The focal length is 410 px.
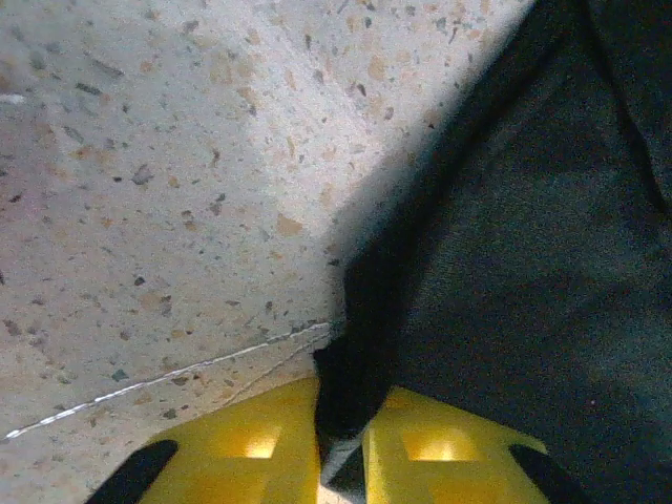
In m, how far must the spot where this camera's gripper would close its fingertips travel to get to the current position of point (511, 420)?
0.065

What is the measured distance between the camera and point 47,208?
0.217 ft

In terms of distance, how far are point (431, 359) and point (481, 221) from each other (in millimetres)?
37

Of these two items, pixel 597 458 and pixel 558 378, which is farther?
pixel 597 458

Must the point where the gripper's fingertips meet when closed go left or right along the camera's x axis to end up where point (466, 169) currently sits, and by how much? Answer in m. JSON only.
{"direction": "right", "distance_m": 0.027}

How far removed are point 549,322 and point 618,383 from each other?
0.165 feet

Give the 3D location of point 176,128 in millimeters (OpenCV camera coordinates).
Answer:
(-27, -21, 69)

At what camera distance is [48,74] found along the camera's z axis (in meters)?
0.061

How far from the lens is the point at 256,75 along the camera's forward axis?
71mm

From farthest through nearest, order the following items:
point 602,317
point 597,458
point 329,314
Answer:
point 597,458 > point 602,317 > point 329,314

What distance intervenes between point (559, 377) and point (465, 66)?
9.8cm

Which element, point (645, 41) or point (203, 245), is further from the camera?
point (645, 41)

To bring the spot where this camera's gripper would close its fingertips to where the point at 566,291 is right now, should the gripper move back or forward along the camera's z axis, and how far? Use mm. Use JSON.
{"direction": "forward", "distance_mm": 22}

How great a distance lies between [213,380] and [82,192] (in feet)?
0.148

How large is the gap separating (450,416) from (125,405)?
0.063m

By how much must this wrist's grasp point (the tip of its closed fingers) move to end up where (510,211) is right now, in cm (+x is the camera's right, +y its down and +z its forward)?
(4.1, -4.4, 0.5)

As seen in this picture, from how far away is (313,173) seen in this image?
0.081 meters

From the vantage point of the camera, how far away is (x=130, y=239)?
7.2cm

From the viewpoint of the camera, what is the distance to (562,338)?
0.396ft

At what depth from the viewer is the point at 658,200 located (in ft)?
0.380

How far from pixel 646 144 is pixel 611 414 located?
0.316 ft

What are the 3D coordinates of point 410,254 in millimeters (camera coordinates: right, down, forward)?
(17, 1, 93)

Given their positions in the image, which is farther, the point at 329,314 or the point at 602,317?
the point at 602,317

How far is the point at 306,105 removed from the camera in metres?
0.076

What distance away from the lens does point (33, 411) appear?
7.5cm

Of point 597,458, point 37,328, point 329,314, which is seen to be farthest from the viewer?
point 597,458

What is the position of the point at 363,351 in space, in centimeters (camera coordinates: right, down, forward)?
(0.6, 2.2, 9.2)
